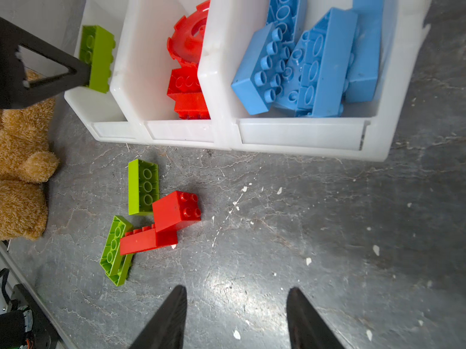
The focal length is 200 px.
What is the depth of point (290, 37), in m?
0.184
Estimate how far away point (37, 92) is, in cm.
19.0
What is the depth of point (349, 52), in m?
0.134
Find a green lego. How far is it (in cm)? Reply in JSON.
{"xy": [144, 175], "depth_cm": 26.2}
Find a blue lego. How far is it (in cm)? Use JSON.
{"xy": [256, 83], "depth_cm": 14.9}
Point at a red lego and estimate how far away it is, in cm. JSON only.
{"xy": [176, 209], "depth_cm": 20.7}
